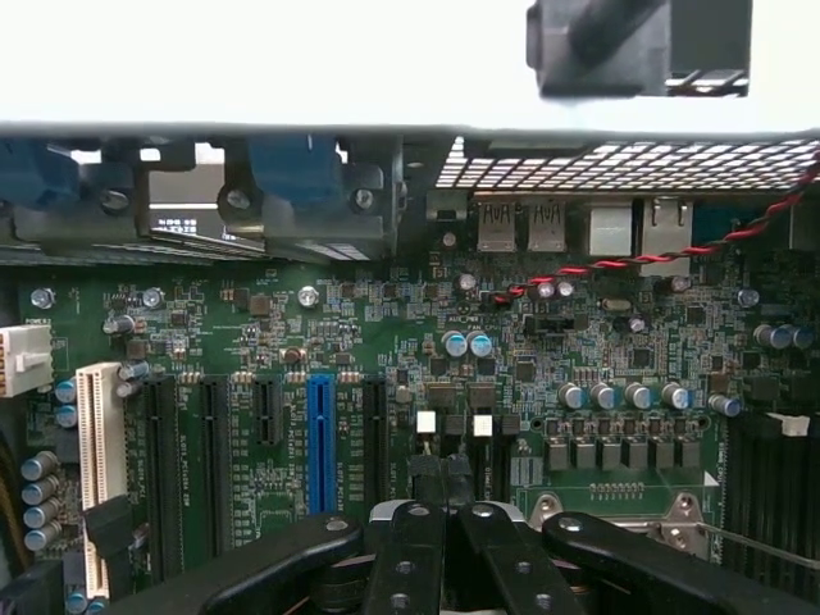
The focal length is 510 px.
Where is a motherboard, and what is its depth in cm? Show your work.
Location: (286, 391)
Edges: (28, 434), (805, 395)
Size in the image = sqrt((805 - 28)^2 + (434 - 395)^2) = 778 px
Physical size ≈ 30.6 cm
Depth = focal length * physical size / size in the image = 510 * 30.6 / 778 = 20.1 cm
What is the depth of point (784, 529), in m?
0.20
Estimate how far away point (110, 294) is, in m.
0.19
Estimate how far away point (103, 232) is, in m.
0.08
